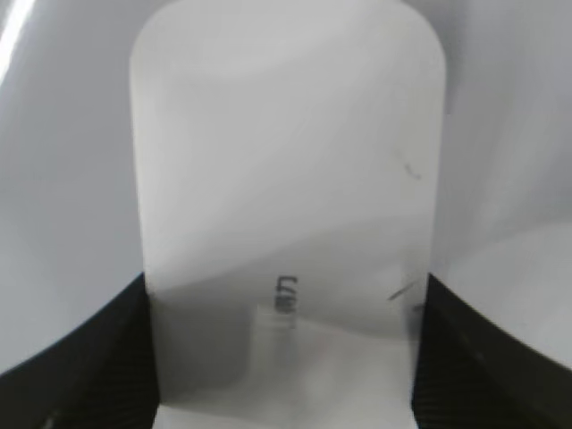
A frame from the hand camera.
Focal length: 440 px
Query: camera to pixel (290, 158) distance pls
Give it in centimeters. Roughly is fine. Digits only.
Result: 9
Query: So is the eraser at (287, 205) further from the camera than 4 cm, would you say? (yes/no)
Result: Yes.
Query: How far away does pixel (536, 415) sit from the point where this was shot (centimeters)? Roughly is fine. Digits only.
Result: 6
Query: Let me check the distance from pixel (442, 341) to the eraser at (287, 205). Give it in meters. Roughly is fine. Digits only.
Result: 0.04
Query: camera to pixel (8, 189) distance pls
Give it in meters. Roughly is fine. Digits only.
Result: 0.14
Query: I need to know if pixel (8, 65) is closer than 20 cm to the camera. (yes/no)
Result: Yes.
